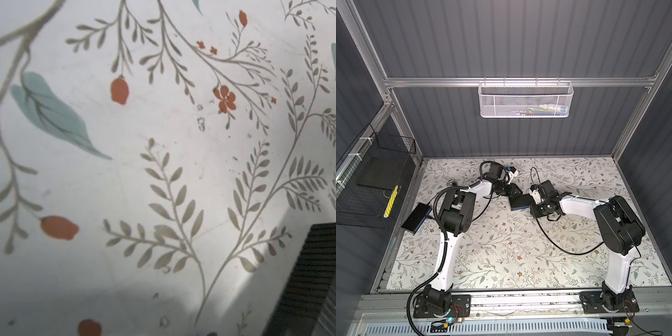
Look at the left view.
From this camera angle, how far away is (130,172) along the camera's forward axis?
107mm

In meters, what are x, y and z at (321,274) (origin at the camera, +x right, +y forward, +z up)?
(0.065, 0.100, -0.043)

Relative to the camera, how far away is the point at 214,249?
0.361ft

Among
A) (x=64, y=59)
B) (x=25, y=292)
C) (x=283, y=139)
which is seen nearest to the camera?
(x=25, y=292)

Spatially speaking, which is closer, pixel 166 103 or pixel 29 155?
pixel 29 155

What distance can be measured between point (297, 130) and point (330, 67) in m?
0.068

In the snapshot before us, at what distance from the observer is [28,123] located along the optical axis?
101 millimetres

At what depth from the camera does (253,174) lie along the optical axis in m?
0.127

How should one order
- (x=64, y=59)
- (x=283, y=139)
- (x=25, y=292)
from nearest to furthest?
(x=25, y=292), (x=64, y=59), (x=283, y=139)

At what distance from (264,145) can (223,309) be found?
0.077 m

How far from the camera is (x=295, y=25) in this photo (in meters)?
0.168

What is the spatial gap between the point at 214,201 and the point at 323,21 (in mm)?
163

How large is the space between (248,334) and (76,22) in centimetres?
13.1

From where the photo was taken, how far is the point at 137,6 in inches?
4.98

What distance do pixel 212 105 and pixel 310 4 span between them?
0.416 ft

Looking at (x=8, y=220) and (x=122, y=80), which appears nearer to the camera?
(x=8, y=220)

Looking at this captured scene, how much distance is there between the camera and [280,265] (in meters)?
0.119

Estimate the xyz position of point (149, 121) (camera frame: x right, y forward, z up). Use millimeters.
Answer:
(-5, 115, 17)

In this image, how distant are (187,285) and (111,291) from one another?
0.026 meters

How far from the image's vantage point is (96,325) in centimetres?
9.1

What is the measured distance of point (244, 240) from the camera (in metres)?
0.116

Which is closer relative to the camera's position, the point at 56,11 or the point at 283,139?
the point at 56,11

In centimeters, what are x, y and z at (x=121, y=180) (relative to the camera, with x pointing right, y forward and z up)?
(-1.5, 10.5, -0.5)
